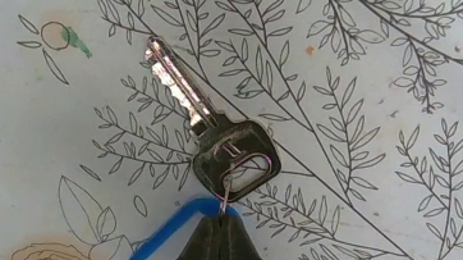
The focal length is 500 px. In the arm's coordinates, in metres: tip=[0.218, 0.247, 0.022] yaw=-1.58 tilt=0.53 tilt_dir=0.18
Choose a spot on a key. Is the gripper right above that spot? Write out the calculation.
Key: at (229, 144)
Where the gripper would land: (224, 214)
Offset right in the image ≈ 0.002 m
Offset up in the image ≈ 0.024 m
Image right, in the arm's axes = (cos(yaw), sin(yaw)) = (cos(-1.58), sin(-1.58)) = (-0.009, -1.000)
Image up, in the arm's axes = (-sin(yaw), cos(yaw)) = (1.000, -0.009)
Move = offset right · image right + offset up · image up = 0.002 · (-0.009, -1.000) + 0.024 · (1.000, -0.009) = (0.024, -0.002) m
Target = tip + move = (0.218, 0.247) + (0.024, -0.002) = (0.242, 0.245) m
Length of the move = √(0.024² + (-0.002)²) = 0.024 m
Lined up (within 0.02 m)? 0.024 ≥ 0.02, so no
